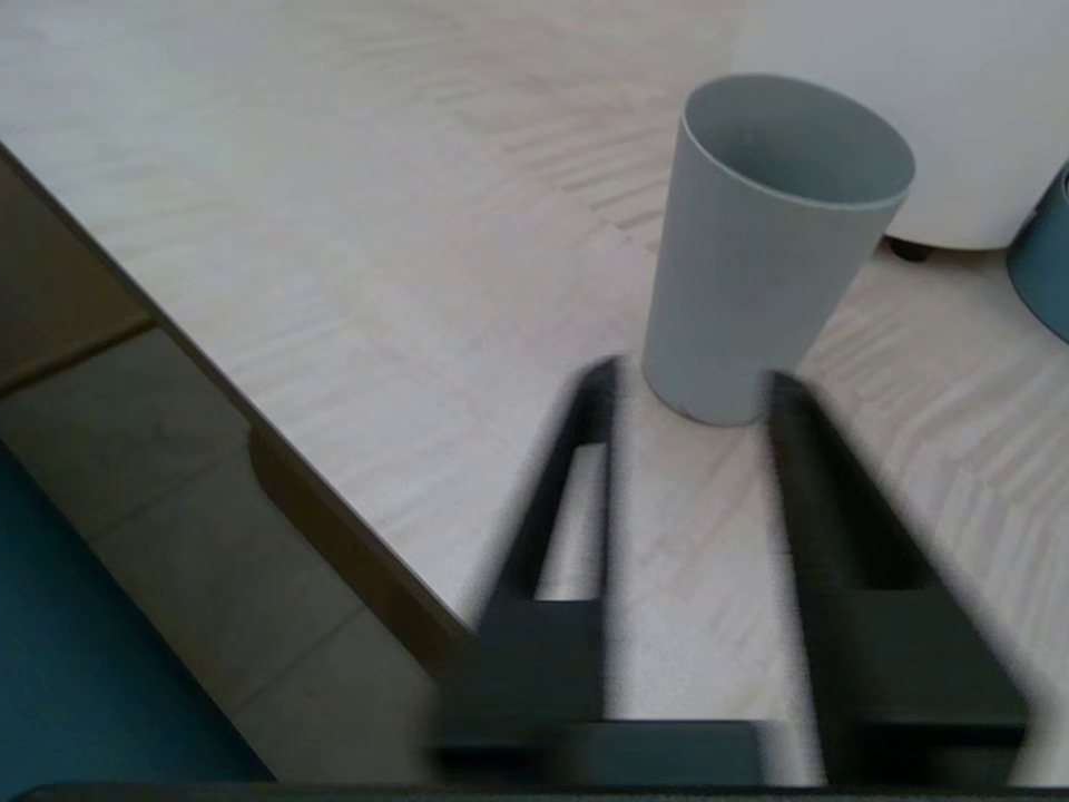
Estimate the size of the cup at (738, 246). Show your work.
Real size ≈ 13.4 cm
Opposite edges: (655, 392), (829, 90)
Apparent size = √((829 − 655)² + (392 − 90)²) = 349 px
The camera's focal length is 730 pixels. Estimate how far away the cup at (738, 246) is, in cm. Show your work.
Depth = focal length × real size ÷ apparent size = 730 × 13.4 ÷ 349 = 28.0 cm
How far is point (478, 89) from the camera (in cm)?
46.8
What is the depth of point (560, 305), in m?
0.346
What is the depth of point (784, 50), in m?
0.373
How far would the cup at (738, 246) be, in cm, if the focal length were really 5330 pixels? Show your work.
Depth = focal length × real size ÷ apparent size = 5330 × 13.4 ÷ 349 = 204.6 cm
